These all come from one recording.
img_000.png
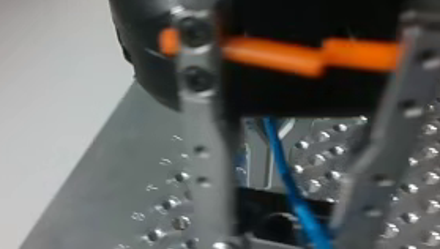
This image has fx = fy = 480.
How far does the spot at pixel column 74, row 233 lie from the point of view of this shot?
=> Approximately 24.0 centimetres
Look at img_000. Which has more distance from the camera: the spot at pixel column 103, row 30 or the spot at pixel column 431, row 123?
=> The spot at pixel column 103, row 30
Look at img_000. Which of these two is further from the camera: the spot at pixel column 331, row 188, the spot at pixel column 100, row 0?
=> The spot at pixel column 100, row 0
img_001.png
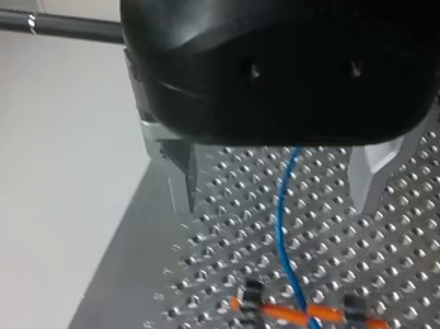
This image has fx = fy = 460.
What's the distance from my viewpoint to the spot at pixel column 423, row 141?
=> Approximately 41.5 centimetres
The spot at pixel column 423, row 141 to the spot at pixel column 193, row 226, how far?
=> Approximately 22.7 centimetres
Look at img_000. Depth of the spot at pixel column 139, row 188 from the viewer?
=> Approximately 26.1 centimetres
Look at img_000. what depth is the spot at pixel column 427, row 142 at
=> Approximately 27.6 centimetres
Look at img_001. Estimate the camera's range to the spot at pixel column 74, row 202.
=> Approximately 131.7 centimetres
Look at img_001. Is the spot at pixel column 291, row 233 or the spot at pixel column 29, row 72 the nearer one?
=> The spot at pixel column 291, row 233
